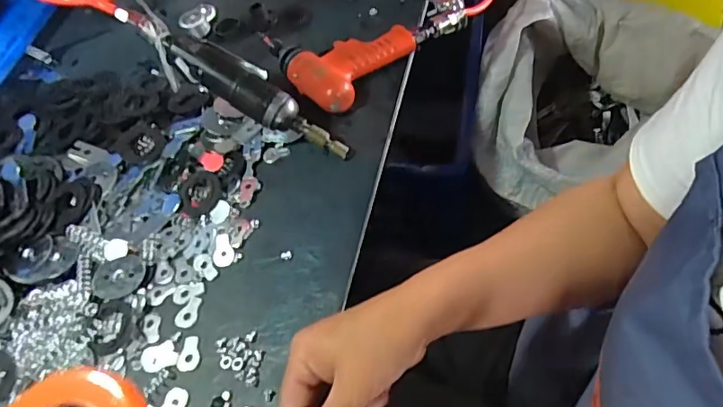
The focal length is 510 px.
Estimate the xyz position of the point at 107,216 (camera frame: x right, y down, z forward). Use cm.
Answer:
(-26.2, 1.3, 54.4)

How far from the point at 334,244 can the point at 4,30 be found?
57.0cm

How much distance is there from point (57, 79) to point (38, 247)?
29.1cm

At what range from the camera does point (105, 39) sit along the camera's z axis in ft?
2.400

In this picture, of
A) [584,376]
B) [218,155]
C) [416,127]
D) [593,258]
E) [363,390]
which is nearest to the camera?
[363,390]

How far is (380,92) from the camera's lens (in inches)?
23.41

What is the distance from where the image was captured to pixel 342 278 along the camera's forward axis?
18.54 inches

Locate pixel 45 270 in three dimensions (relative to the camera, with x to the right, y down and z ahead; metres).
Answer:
(-0.298, 0.063, 0.504)

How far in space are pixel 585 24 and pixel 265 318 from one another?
0.609 m

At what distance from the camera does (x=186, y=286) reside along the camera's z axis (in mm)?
489

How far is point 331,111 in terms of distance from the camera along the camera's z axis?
1.834 ft

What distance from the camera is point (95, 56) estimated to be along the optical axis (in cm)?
72.1

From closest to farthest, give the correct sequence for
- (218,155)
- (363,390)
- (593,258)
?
(363,390) < (593,258) < (218,155)

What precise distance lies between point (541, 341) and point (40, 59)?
74.5 centimetres

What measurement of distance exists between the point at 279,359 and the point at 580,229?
26.5cm

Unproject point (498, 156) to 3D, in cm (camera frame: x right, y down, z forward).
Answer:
(20.9, -7.1, 75.6)

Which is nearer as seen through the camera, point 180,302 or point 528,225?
point 528,225

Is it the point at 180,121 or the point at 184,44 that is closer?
the point at 184,44

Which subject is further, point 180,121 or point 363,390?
point 180,121

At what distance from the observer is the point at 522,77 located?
684 mm

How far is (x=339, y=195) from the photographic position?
515 mm

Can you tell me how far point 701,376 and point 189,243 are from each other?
0.434 meters

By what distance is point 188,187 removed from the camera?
0.539 meters
